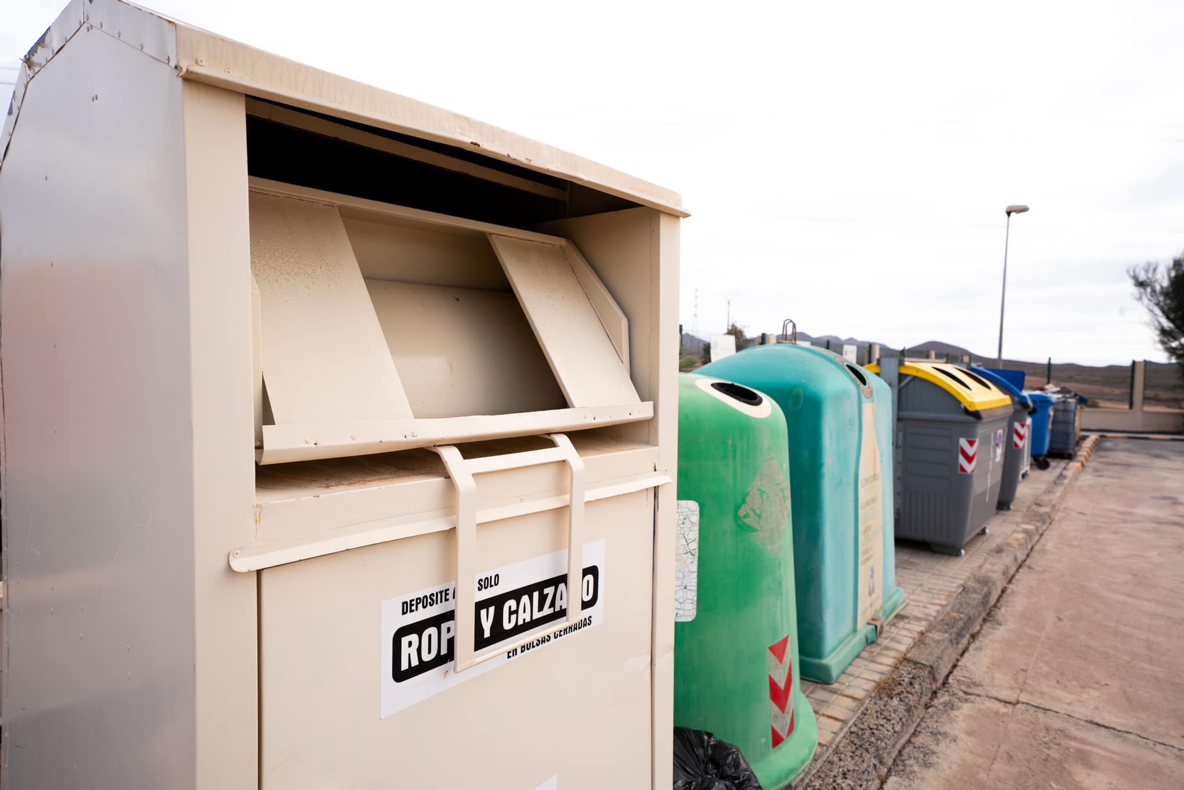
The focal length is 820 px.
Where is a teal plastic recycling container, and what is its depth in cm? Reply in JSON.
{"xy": [831, 495], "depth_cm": 429.7}
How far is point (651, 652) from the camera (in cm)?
274.6
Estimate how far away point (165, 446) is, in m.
1.97
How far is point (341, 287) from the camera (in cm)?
227.7
